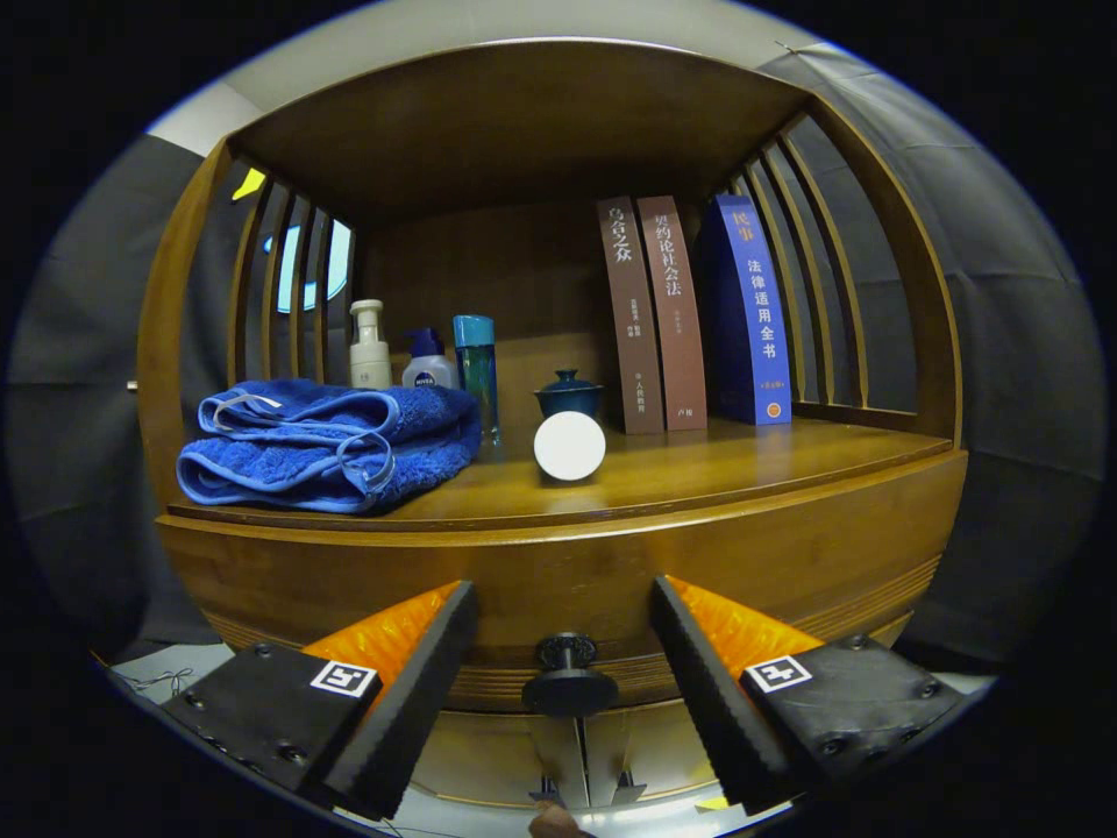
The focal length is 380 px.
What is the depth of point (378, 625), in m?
0.095
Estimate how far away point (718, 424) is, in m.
0.348
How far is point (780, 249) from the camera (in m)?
0.320
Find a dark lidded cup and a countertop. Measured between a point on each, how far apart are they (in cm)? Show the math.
Dark lidded cup: at (571, 396), depth: about 36.9 cm
Countertop: at (716, 471), depth: about 18.1 cm
Gap in the image plane: about 9.4 cm
Depth gap = 36.9 - 18.1 = 18.8 cm
Straight-line distance = sqrt(gap in the image plane^2 + depth gap^2) = sqrt(9.4^2 + 18.8^2) = 21.0 cm
